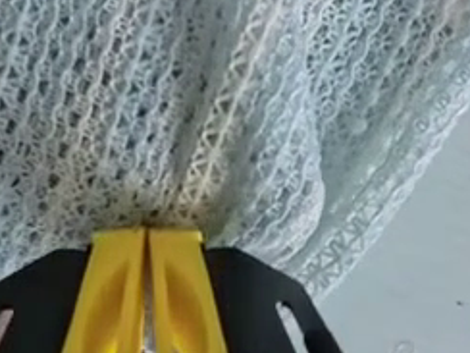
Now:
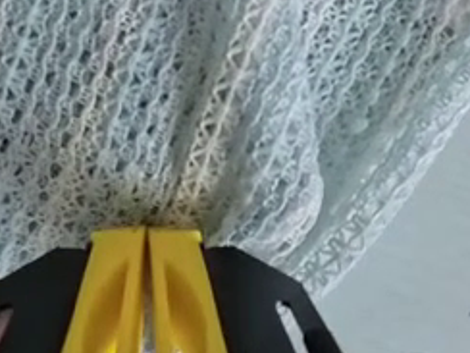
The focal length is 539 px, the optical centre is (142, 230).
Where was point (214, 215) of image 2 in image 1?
[216, 219]
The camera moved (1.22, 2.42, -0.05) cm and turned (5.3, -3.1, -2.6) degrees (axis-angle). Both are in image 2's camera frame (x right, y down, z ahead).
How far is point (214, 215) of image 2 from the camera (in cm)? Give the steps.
In image 1: (216, 219)
Lens distortion: small
Corrected for the turn = (216, 219) rotated by (-5.3, 3.1, 2.6) degrees = (246, 273)
Shift in y = 273 - 215 = 58 px
Pixels from centre = 273 - 230 = 43 px
Depth = (focal length * move down - pixels from centre * move ahead) / shift = (539 * 2.42 - 43 * (-0.05)) / 58 = (1304.38 - (-2.15)) / 58 = 1306.53 / 58 = 22.5 cm
